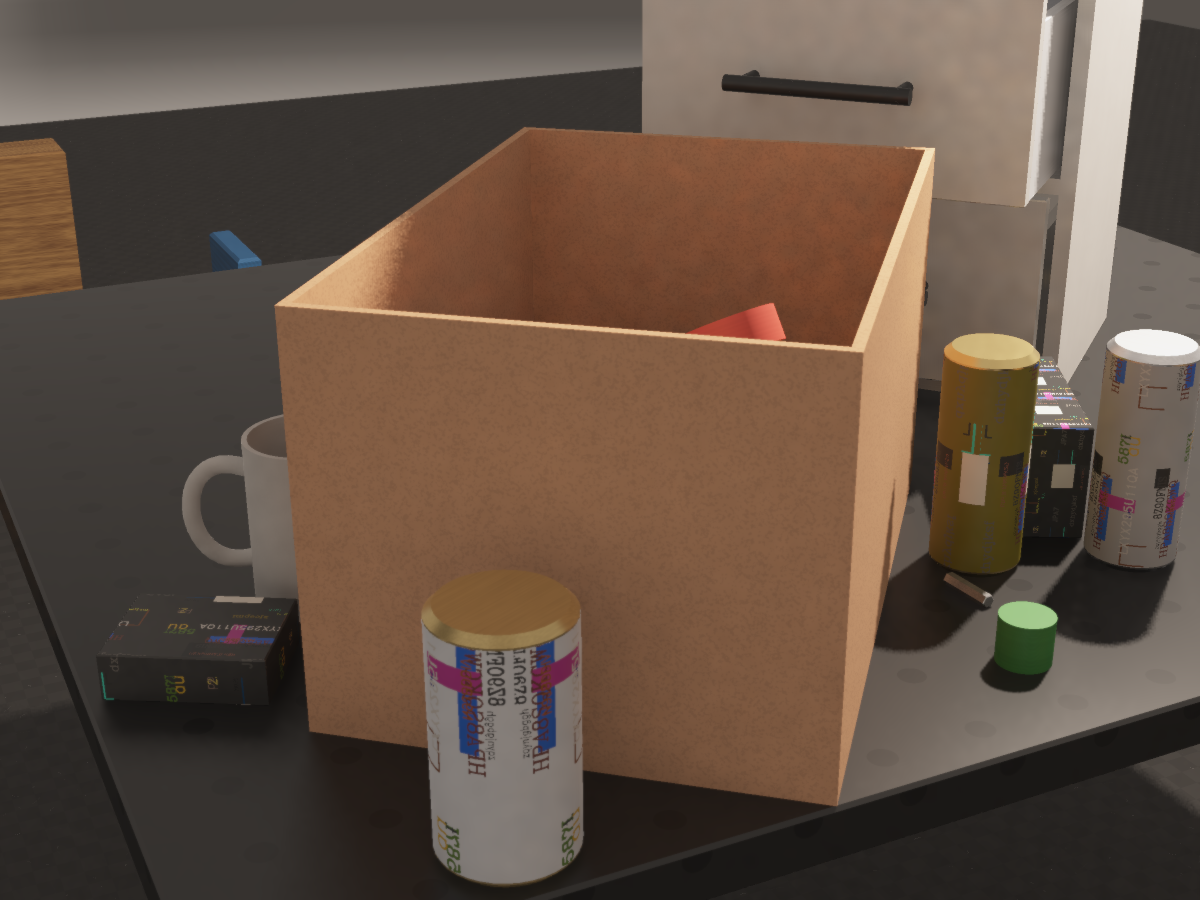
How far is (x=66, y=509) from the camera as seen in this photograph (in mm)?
1085

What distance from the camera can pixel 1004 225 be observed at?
1.194 m

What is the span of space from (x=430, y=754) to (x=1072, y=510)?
18.94 inches

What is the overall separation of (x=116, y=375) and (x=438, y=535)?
615 mm

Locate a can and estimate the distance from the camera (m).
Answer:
[983,453], 0.958 m

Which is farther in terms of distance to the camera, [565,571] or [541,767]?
[565,571]

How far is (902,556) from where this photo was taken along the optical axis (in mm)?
1018

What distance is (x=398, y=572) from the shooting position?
31.26 inches

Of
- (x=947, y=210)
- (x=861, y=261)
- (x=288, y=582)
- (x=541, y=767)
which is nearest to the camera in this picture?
(x=541, y=767)

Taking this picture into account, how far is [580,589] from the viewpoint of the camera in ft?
2.535

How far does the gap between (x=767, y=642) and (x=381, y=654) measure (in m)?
0.187

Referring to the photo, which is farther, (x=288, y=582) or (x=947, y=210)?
(x=947, y=210)

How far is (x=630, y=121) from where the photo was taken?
500.8 centimetres

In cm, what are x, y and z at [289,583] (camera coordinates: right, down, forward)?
(-17.0, 7.3, 93.8)

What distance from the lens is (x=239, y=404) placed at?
1.253 m

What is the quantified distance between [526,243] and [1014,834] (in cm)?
97.4

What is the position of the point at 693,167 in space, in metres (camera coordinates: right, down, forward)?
(0.059, -0.177, 1.072)

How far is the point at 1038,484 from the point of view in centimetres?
102.6
